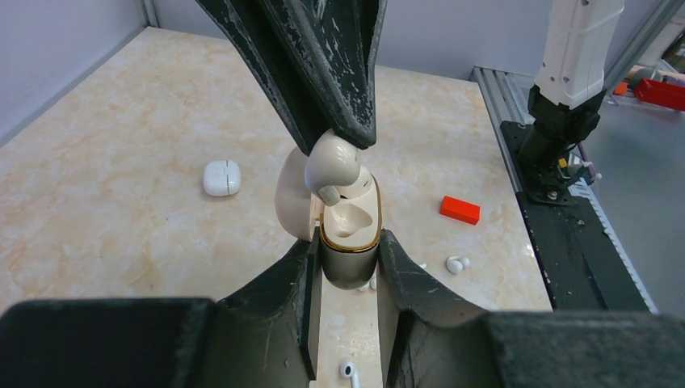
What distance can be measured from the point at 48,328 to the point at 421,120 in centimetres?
62.8

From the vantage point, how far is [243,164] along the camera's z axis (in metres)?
0.488

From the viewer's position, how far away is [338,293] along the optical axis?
37.7 centimetres

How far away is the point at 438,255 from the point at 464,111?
1.156 ft

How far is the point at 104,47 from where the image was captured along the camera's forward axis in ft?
2.127

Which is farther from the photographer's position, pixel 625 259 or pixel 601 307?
pixel 625 259

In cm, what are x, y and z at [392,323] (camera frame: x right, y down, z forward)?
(1.0, 3.0, 8.0)

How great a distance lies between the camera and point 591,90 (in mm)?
440

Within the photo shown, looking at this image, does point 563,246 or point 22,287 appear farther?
point 563,246

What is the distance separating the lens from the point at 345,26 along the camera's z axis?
10.1 cm

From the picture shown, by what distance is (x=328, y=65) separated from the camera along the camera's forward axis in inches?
3.53

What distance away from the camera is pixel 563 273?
43.2cm

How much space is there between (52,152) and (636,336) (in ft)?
1.958

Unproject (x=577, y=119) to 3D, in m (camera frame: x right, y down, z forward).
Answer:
(0.312, -0.102, 0.470)

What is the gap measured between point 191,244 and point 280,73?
34.7 cm

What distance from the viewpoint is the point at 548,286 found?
0.420 metres

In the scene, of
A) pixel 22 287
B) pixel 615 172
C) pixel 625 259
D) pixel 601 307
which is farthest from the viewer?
pixel 615 172

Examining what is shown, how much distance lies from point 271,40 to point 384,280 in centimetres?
7.4

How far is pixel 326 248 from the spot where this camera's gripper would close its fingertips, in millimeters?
29

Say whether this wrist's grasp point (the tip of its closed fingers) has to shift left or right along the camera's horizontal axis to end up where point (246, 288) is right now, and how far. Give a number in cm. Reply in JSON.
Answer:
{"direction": "left", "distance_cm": 2.5}

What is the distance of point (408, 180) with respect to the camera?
0.512 metres

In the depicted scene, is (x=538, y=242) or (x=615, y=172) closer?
(x=538, y=242)

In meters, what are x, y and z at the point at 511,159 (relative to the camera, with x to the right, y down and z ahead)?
(0.271, -0.057, 0.576)

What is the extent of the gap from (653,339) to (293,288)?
68 millimetres

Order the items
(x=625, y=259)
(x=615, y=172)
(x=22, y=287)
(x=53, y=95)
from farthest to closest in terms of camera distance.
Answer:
(x=615, y=172) > (x=53, y=95) > (x=625, y=259) > (x=22, y=287)

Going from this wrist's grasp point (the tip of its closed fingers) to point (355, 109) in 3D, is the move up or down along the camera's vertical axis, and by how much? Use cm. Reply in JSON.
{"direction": "up", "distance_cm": 4.2}

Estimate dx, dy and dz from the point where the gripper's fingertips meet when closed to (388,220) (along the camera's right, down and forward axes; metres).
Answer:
(0.053, 0.015, 0.307)
